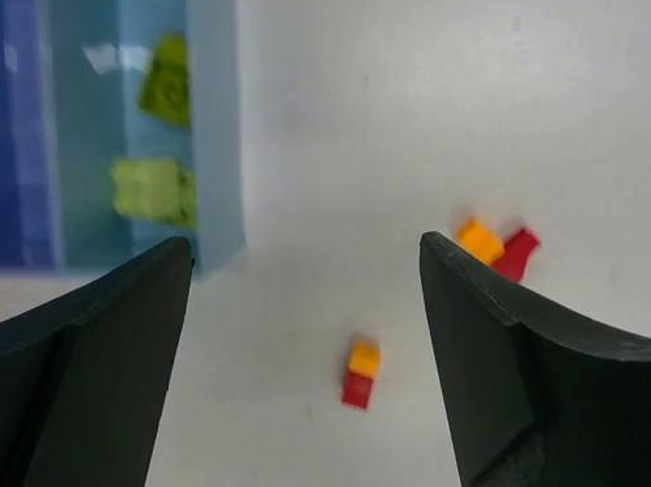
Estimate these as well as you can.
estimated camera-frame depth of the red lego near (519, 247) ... 11.0 inches
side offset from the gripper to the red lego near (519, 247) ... Right 4.4 inches
